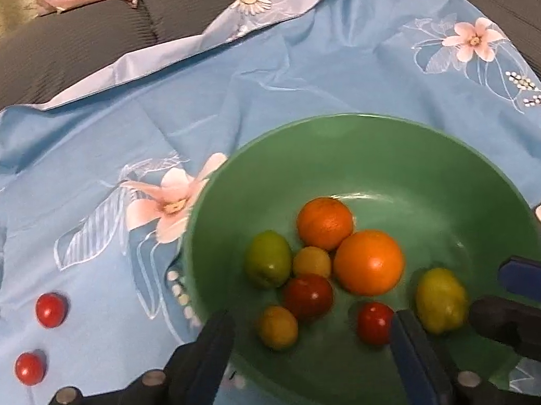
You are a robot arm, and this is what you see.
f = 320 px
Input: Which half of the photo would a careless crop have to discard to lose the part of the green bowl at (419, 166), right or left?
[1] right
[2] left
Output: 1
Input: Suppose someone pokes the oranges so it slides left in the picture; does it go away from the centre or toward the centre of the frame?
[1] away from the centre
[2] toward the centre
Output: 2
